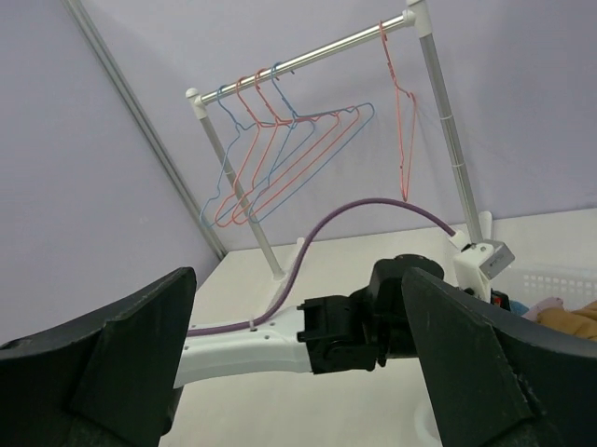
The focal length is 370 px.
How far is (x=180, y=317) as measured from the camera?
13.3 centimetres

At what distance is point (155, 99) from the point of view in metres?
1.056

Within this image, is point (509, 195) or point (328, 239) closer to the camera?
point (509, 195)

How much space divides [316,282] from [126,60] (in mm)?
813

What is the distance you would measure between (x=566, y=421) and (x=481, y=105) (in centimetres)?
83.7

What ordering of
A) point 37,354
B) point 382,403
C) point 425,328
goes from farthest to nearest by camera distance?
1. point 382,403
2. point 425,328
3. point 37,354

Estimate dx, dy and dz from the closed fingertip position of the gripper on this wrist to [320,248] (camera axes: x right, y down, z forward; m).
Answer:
(0.057, 0.043, 0.966)

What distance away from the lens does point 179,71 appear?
0.975 metres

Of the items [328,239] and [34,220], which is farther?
[328,239]

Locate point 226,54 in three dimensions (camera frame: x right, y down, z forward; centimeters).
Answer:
(-18.9, -43.1, 90.3)

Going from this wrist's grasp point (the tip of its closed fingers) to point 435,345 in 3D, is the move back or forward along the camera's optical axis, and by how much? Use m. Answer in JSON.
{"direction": "back", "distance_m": 0.033}

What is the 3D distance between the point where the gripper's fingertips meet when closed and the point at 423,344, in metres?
0.054

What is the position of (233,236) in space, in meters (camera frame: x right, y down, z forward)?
(-0.241, 0.030, 1.285)

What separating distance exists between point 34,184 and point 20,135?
0.115 meters

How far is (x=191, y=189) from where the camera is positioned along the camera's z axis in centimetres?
122.2

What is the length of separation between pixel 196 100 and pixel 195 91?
0.018m

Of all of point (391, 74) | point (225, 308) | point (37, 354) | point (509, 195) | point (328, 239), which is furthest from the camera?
point (328, 239)

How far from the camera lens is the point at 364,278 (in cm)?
90.7

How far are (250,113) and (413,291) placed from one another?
0.896m

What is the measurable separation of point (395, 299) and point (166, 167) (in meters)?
0.990

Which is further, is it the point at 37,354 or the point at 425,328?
the point at 425,328

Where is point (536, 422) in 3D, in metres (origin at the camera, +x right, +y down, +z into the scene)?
(0.044, 0.036, 0.067)

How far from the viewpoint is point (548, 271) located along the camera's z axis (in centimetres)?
57.7

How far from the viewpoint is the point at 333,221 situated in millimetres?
1090

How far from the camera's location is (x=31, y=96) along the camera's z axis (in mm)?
853

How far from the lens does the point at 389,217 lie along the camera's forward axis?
1.013 m

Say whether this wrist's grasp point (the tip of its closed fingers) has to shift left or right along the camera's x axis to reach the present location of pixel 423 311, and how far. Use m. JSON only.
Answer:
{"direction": "right", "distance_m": 0.044}
